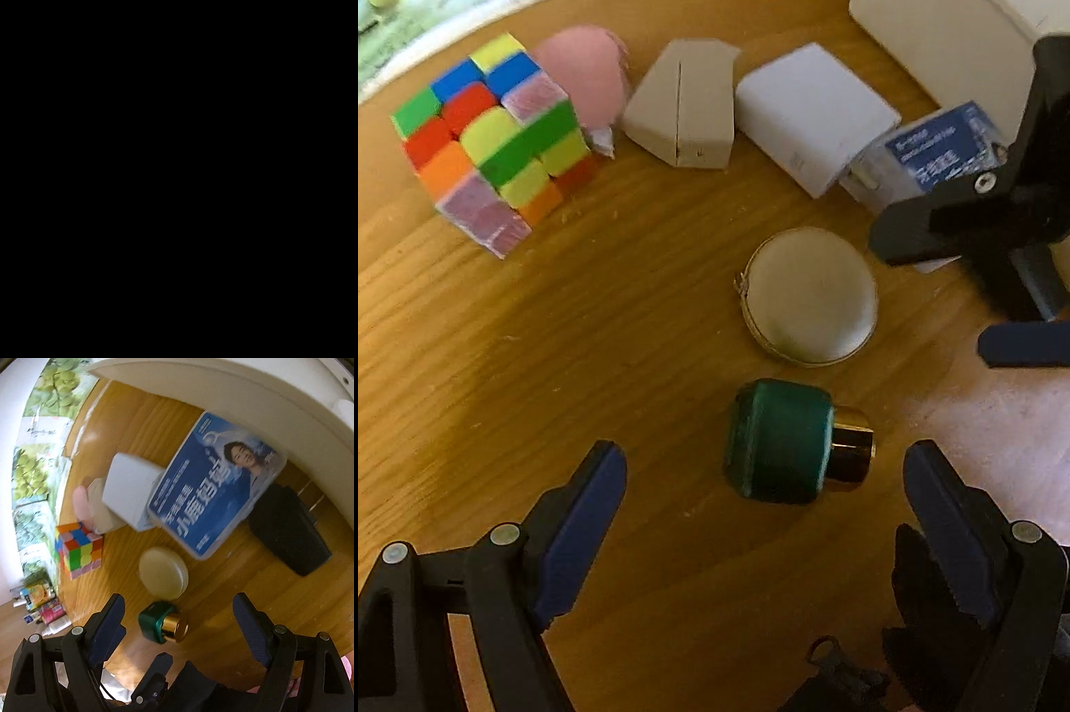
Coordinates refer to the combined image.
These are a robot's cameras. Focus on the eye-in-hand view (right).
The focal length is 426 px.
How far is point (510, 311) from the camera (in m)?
0.14
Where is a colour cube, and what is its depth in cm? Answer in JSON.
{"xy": [494, 131], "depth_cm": 10.0}
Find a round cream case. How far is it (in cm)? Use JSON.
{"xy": [810, 295], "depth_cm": 15.3}
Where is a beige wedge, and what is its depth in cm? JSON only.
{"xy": [688, 103], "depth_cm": 14.8}
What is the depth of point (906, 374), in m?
0.17
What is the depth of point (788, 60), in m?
0.15
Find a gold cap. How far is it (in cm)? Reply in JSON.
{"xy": [852, 448], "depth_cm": 12.9}
